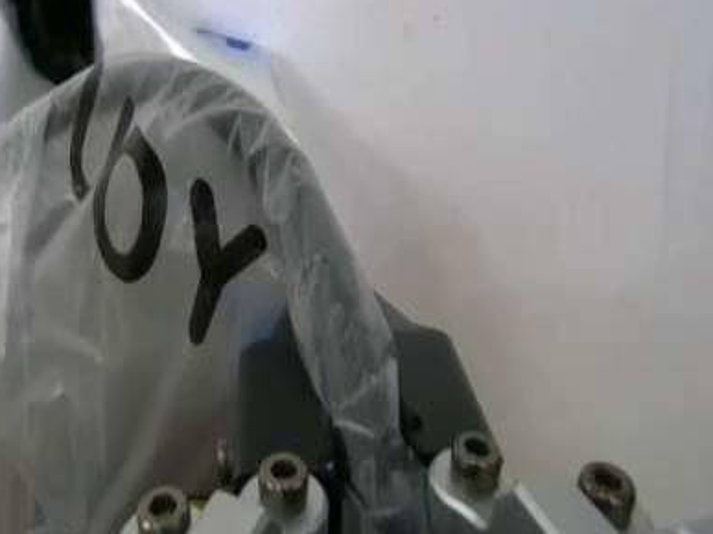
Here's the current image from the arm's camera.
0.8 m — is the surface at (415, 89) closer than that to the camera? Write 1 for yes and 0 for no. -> 1
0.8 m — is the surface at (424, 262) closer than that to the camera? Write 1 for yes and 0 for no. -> 1
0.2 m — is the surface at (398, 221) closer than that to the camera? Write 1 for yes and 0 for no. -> 0
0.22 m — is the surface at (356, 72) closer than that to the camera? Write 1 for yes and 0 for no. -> 0
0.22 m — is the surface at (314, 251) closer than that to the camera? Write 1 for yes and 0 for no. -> 1
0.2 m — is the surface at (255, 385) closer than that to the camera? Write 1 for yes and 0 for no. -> 1
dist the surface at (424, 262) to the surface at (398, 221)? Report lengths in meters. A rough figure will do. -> Roughly 0.03 m in a straight line.
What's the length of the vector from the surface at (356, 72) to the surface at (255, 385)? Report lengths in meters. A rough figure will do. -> Looks like 0.33 m.
